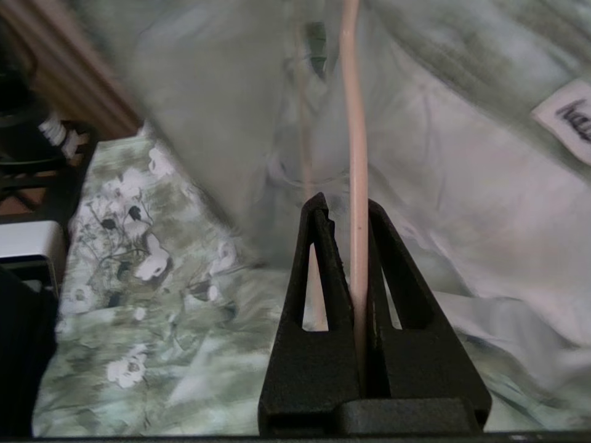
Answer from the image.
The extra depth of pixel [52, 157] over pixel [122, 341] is 17.6 cm.
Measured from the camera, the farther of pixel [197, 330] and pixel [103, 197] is pixel [103, 197].
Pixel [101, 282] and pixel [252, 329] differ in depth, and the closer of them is pixel [252, 329].
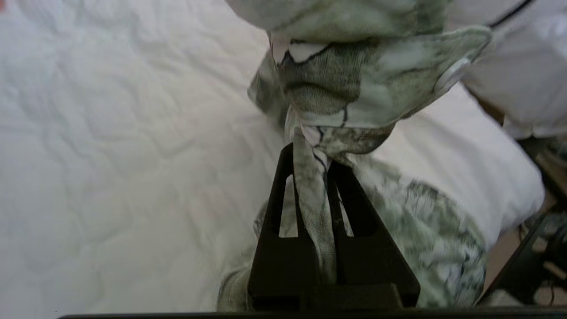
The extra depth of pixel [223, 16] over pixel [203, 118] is 10.1 cm.
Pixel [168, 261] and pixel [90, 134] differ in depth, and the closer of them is pixel [168, 261].
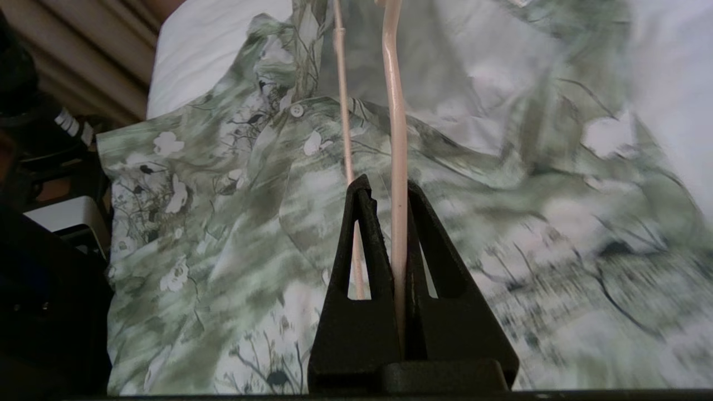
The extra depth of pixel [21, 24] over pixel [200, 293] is 61.1 cm.
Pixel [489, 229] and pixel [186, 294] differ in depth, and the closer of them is pixel [489, 229].
